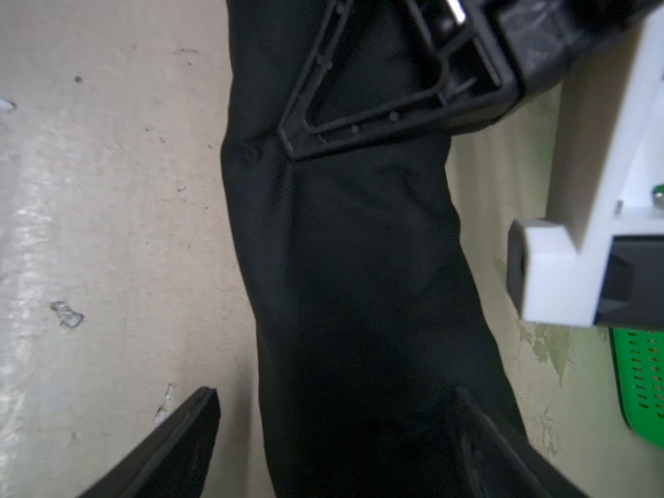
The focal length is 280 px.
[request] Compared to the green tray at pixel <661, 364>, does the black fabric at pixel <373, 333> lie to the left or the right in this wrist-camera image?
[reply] left
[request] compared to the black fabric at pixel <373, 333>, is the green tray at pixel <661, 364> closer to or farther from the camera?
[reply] farther
